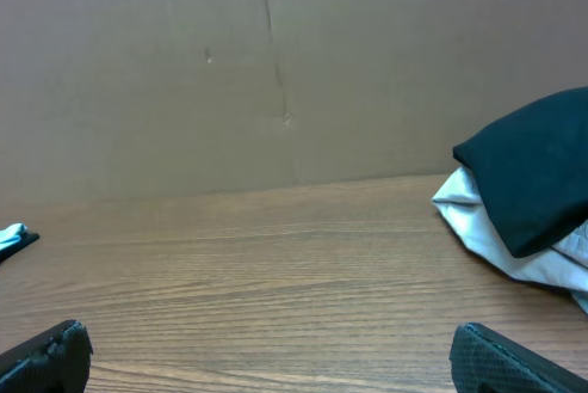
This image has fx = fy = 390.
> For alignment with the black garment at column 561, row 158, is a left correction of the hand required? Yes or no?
No
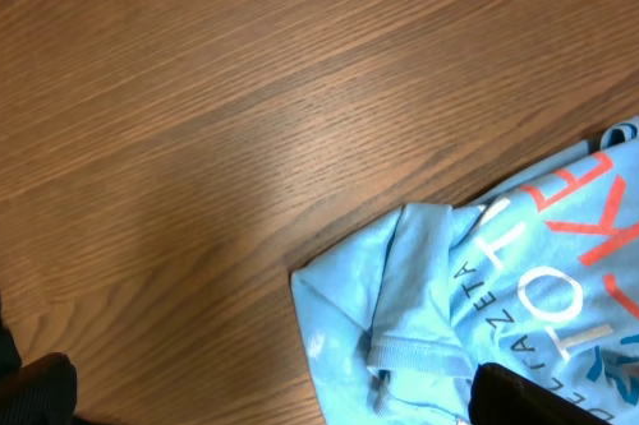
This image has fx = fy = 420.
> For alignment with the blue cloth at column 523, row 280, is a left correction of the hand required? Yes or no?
No
